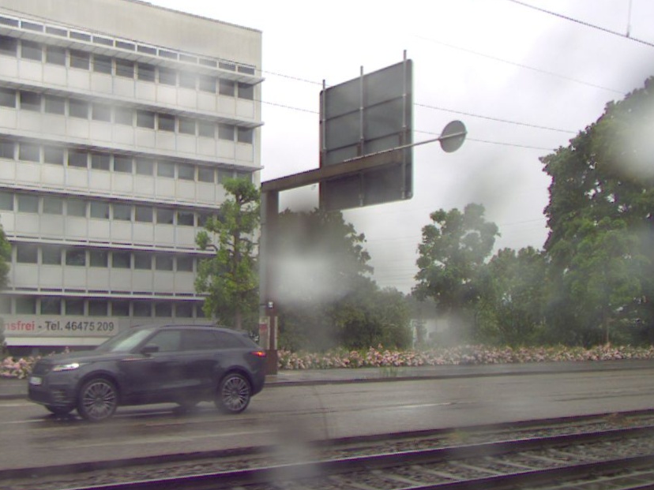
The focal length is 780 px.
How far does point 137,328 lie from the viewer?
184 feet

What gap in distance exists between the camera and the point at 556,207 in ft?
174

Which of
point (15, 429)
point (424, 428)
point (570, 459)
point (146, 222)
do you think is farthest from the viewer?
point (146, 222)

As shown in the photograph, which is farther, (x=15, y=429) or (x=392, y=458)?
(x=15, y=429)

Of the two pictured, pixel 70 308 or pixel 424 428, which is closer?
pixel 424 428

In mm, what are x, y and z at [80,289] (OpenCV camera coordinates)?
(-16992, 2839, 51832)

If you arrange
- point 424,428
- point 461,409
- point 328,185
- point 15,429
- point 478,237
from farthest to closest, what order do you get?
1. point 478,237
2. point 328,185
3. point 461,409
4. point 424,428
5. point 15,429

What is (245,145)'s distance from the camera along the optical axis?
63.6m

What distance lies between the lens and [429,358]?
31900 millimetres

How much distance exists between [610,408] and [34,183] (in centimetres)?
4349

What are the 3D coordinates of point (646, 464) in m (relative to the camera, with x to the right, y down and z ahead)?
(3.79, 2.60, 10.33)

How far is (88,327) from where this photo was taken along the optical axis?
5350 centimetres

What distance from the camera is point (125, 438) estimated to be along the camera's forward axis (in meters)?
10.5

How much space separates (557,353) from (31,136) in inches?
1401

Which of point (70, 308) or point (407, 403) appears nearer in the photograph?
point (407, 403)

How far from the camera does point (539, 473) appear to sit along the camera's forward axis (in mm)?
9083

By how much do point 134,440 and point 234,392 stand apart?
183 inches

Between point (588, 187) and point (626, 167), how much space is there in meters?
11.3

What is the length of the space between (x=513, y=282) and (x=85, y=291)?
36213 millimetres

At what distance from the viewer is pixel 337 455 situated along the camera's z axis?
9.12 m

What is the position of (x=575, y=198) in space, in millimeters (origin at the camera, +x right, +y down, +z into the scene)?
(14394, -2547, 51007)

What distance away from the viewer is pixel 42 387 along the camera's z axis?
13.0m

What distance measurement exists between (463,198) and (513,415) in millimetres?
22172
